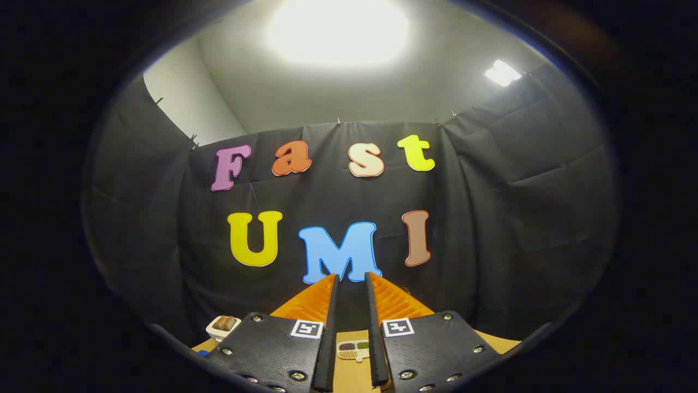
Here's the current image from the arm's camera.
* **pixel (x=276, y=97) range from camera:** 47.0 in
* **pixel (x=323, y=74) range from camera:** 40.6 in
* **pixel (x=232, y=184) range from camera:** 24.4 in
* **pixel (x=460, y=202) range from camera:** 27.2 in
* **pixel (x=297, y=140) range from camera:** 28.7 in
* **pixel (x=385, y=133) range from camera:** 32.0 in
